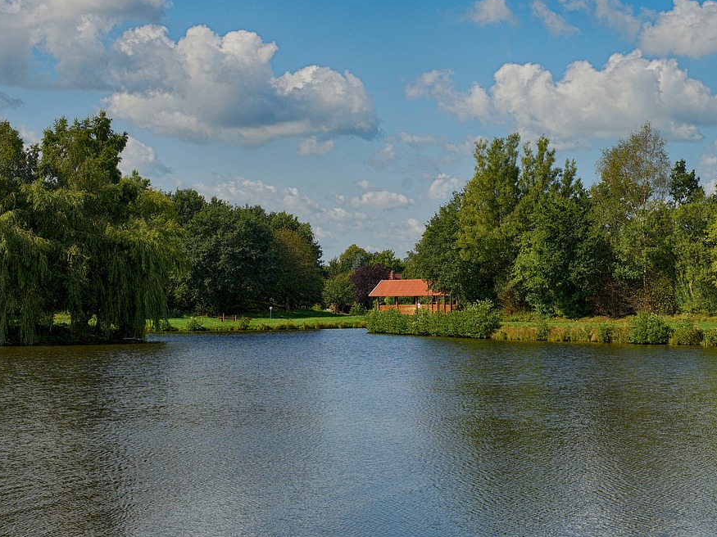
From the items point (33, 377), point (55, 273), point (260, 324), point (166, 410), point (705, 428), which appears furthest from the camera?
point (260, 324)

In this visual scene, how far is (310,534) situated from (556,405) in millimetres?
10663

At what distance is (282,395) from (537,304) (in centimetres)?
3398

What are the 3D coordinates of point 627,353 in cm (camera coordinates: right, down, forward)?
(1152, 364, 3212)

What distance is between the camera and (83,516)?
8599 mm

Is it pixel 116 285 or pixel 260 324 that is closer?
pixel 116 285

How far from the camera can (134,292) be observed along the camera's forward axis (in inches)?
1530

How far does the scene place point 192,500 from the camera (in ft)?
30.5

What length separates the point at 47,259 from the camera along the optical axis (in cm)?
3675

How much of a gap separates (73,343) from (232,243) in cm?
3206

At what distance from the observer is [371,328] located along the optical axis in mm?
56186

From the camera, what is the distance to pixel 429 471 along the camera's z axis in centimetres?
1083

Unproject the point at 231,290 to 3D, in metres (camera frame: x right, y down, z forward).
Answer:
(-11.49, 1.98, 68.16)

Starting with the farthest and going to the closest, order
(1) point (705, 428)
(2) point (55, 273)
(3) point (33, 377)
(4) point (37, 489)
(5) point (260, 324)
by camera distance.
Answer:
1. (5) point (260, 324)
2. (2) point (55, 273)
3. (3) point (33, 377)
4. (1) point (705, 428)
5. (4) point (37, 489)

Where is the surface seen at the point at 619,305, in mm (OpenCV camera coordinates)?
(16641, 2390, 47937)

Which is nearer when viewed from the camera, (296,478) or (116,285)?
(296,478)

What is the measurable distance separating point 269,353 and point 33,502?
2565 cm

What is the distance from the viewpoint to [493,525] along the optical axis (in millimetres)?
8217

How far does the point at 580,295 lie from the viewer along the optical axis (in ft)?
160

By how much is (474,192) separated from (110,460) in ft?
156

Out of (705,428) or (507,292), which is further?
(507,292)

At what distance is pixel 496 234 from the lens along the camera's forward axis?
5368cm

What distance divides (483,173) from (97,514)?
50.6m
